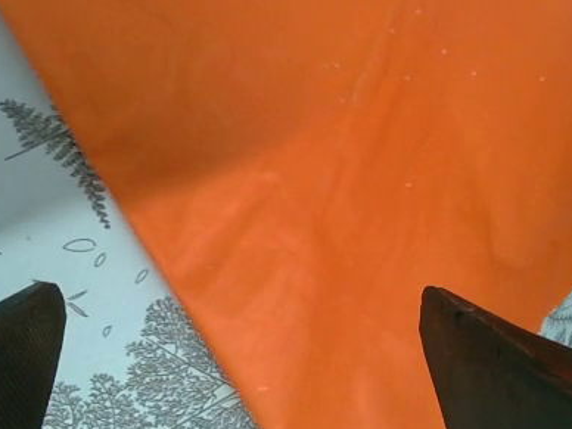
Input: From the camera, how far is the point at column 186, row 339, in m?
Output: The camera is 0.203 metres from the point at column 186, row 339.
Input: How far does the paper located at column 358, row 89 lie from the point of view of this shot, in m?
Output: 0.225 metres from the camera.
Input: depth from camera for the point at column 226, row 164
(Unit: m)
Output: It's 0.200 metres away.
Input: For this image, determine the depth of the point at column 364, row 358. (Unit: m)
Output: Approximately 0.246 metres.
